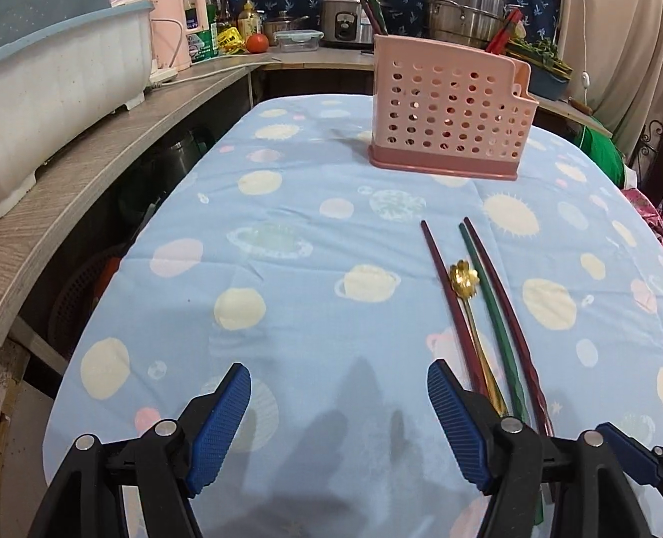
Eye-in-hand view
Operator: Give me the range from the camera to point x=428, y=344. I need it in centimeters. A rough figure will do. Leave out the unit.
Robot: 18
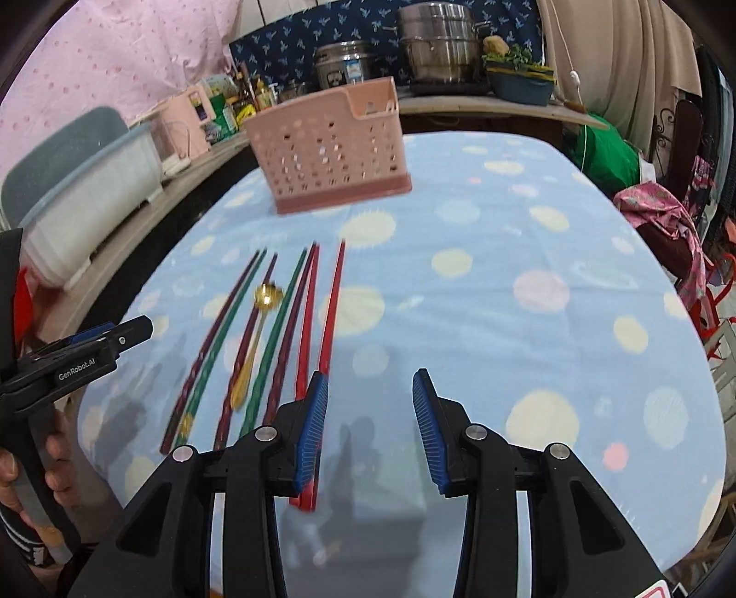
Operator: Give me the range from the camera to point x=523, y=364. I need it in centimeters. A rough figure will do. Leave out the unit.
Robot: 16
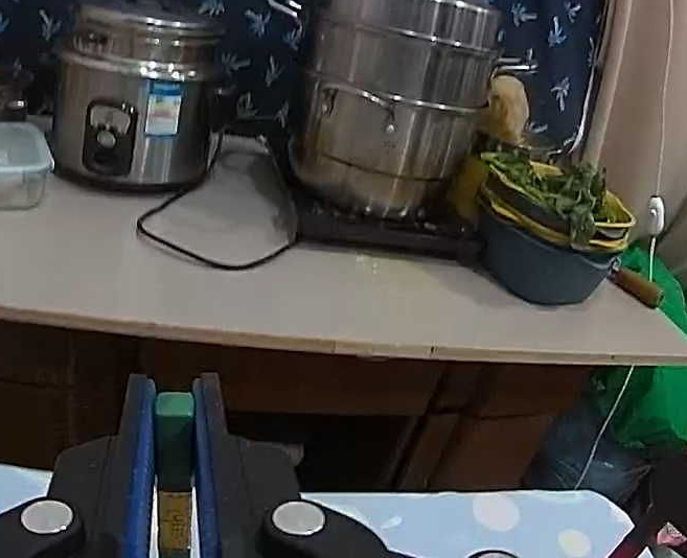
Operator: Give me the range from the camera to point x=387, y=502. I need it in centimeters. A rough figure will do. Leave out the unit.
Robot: 53
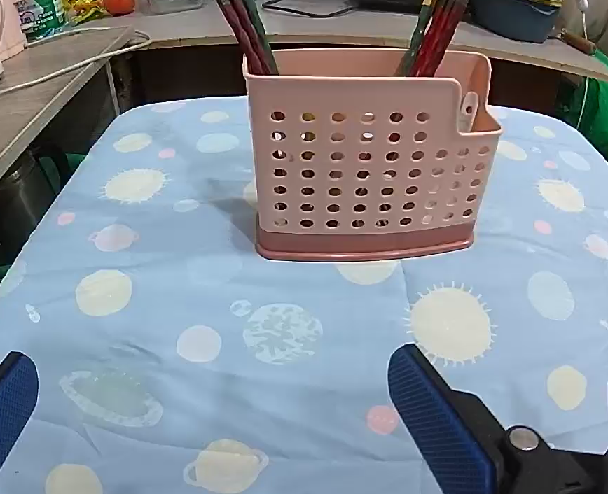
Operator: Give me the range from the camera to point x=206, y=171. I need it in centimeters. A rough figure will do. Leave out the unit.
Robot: 42
